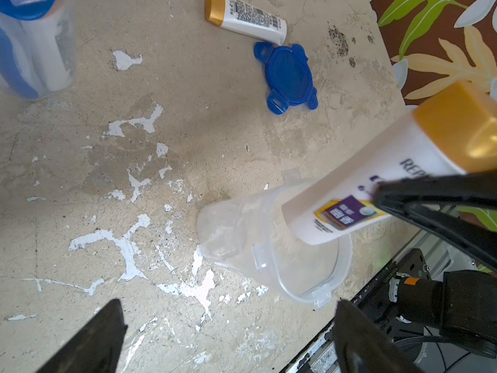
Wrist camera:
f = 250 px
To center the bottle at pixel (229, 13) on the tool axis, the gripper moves 1mm right and 114mm up.
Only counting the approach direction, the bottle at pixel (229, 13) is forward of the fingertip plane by 310mm.
